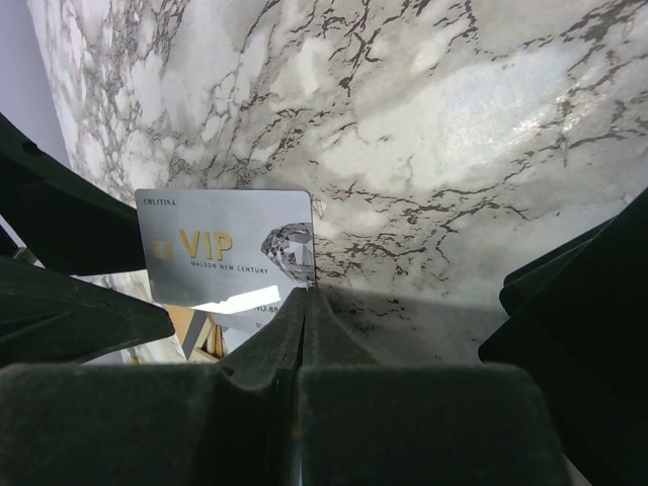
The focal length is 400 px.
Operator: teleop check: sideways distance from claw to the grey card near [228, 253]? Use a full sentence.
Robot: Measured left/right from the fingertips, the grey card near [228, 253] sits 1.3 inches left.
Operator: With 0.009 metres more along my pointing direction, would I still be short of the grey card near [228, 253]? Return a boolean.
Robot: True
